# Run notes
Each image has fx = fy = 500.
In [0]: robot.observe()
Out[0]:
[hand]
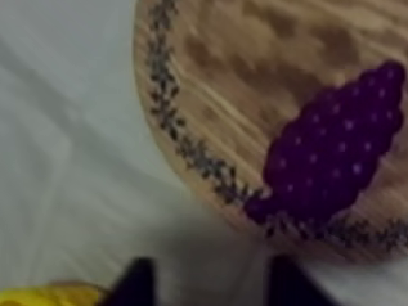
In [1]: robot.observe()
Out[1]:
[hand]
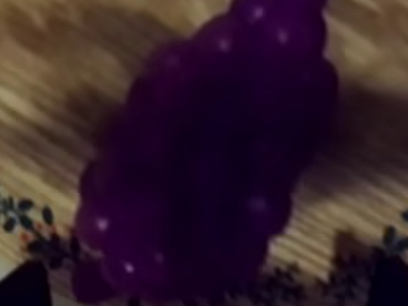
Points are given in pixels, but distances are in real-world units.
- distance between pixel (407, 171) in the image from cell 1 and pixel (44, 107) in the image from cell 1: 6 inches
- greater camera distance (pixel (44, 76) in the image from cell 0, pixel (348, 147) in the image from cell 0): pixel (44, 76) in the image from cell 0
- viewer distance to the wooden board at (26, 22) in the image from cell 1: 8 inches
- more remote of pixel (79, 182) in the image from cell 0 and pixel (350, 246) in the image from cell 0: pixel (79, 182) in the image from cell 0
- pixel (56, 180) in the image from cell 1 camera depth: 8 inches
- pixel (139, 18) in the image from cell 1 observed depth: 7 inches
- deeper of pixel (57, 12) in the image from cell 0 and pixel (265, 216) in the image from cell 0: pixel (57, 12) in the image from cell 0
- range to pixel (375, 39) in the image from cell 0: 13 inches
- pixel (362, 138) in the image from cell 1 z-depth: 7 inches
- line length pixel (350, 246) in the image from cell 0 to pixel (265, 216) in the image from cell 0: 3 inches
